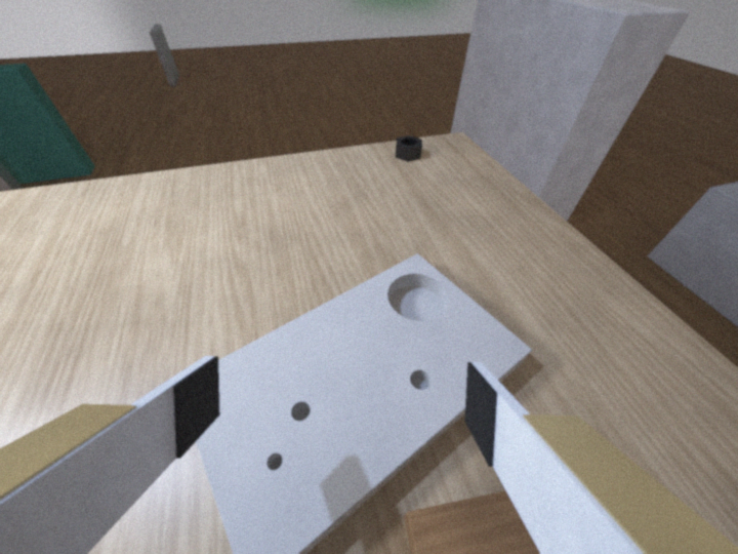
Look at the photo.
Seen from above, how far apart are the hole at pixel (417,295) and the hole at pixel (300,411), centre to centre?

11 cm

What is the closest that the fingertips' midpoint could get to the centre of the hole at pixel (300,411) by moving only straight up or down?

3 cm

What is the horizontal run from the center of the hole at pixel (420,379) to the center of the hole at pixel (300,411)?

7 cm

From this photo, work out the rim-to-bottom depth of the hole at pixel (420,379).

1 cm

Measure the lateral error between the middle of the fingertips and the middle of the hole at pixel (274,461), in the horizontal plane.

4 cm

